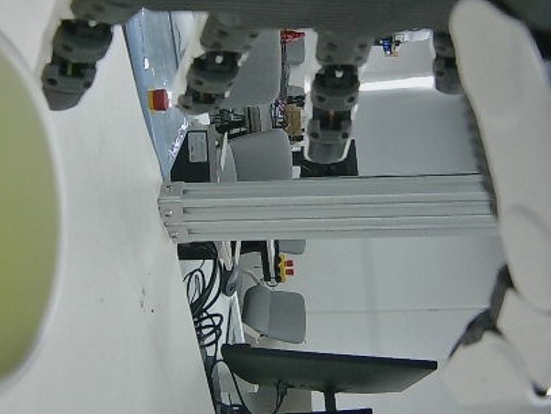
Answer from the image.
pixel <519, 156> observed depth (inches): 6.6
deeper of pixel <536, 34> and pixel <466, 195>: pixel <466, 195>
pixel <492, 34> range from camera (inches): 4.8
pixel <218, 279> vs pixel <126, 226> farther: pixel <218, 279>
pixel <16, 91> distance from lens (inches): 7.2
